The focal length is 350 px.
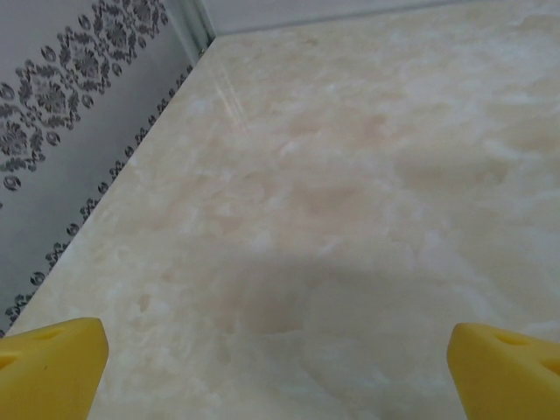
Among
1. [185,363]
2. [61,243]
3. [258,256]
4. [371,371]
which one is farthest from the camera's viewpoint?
[61,243]

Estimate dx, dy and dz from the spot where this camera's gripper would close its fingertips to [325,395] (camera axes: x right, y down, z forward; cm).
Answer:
(2.5, 6.0, 8.2)

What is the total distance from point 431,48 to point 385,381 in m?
0.300

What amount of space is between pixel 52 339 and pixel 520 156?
0.270m

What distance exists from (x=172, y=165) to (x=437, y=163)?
0.230m

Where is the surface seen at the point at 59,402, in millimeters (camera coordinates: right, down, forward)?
(-48, 42, 76)

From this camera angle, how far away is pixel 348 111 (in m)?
0.304

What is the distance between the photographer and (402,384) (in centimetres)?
16.9

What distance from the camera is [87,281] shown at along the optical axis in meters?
0.271

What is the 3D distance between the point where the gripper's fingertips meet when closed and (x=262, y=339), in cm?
11.7

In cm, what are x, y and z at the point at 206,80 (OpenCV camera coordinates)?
(-8.0, -15.8, 41.1)

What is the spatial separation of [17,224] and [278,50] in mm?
330

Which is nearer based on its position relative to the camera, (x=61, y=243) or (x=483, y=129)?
(x=483, y=129)

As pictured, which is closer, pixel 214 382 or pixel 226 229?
pixel 214 382

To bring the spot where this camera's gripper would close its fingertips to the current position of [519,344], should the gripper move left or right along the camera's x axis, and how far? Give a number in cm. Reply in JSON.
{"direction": "right", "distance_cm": 5.4}

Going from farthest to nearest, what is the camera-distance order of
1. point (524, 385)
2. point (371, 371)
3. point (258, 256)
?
point (258, 256), point (371, 371), point (524, 385)

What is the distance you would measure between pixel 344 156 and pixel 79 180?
0.283 meters

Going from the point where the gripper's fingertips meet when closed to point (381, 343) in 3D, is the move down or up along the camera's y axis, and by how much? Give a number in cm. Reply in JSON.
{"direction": "down", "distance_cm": 3.6}

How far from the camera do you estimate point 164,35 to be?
467mm

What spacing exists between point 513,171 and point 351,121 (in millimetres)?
127

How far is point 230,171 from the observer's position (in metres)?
0.300

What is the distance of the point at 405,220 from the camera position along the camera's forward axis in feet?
0.734

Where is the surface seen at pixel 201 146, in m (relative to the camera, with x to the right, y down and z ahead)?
(-0.070, -0.064, 0.335)

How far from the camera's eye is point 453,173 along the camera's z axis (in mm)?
234

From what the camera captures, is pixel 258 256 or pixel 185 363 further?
pixel 258 256

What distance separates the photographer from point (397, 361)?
17.6 centimetres

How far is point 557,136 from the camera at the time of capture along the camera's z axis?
0.749ft
